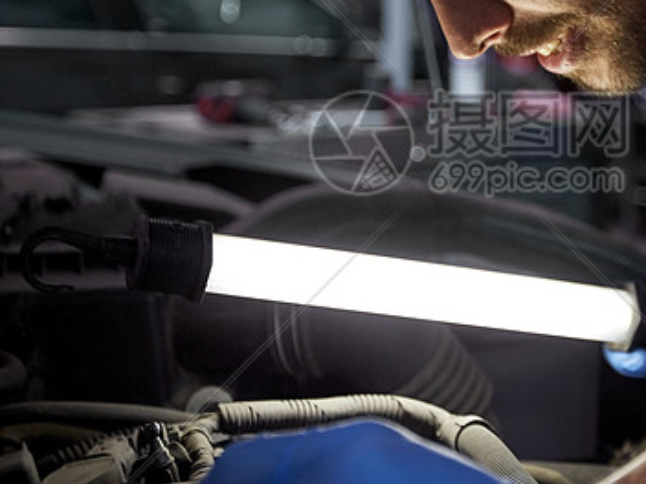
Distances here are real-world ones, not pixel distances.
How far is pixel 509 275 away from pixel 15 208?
71 cm

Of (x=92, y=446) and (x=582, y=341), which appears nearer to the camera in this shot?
(x=92, y=446)

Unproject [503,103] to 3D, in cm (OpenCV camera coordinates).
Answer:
(46, -35, 269)

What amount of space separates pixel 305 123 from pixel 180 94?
142cm

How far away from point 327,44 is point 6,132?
9.58 feet

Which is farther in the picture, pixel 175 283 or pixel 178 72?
pixel 178 72

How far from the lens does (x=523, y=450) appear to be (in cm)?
118

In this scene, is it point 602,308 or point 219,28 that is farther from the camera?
point 219,28

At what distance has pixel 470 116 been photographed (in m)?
2.56

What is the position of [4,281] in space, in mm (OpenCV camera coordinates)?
(-354, 41, 1276)

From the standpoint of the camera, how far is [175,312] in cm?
124

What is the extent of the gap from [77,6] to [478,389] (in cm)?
376

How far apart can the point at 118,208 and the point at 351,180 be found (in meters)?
0.63

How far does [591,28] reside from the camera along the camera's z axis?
1.22 m

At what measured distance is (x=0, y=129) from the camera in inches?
87.2

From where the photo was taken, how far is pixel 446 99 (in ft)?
8.72

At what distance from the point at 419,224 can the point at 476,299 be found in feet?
1.33

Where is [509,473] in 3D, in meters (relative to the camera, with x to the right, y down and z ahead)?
(0.15, 0.19, 0.88)

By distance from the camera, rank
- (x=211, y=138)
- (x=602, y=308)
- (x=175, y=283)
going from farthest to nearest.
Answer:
(x=211, y=138) → (x=602, y=308) → (x=175, y=283)

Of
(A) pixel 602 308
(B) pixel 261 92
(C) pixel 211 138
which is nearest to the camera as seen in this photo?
(A) pixel 602 308

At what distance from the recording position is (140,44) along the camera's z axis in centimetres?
458

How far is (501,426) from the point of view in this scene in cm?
120

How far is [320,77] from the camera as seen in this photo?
483 centimetres
